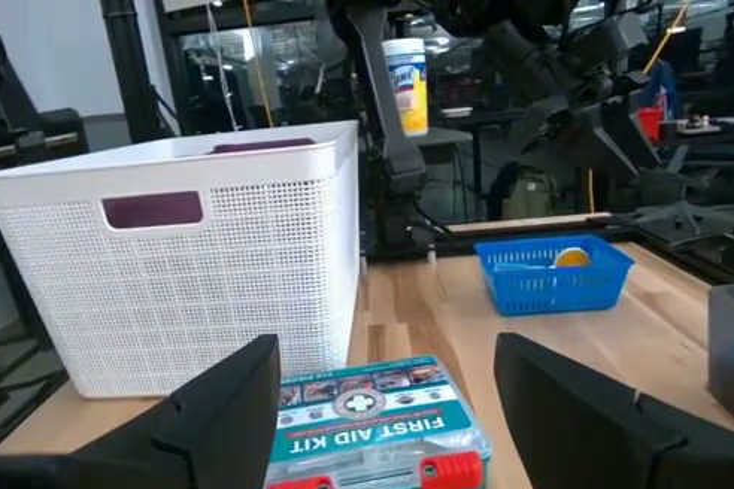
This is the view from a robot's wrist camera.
[request] Does the right half of the photo contain more or less of the white basket at pixel column 160, row 292 than the left half?
(A) more
(B) less
[reply] (B)
[request] Which half of the picture (right or left) would you mask so that the small blue basket at pixel column 542, row 289 stays visible?
(A) left
(B) right
[reply] (A)
[request] If you guide a person sharing the camera's view toward the small blue basket at pixel column 542, row 289 by clock directions, with 12 straight ahead, is it closer to 3 o'clock or 9 o'clock?
(A) 9 o'clock
(B) 3 o'clock
[reply] (B)
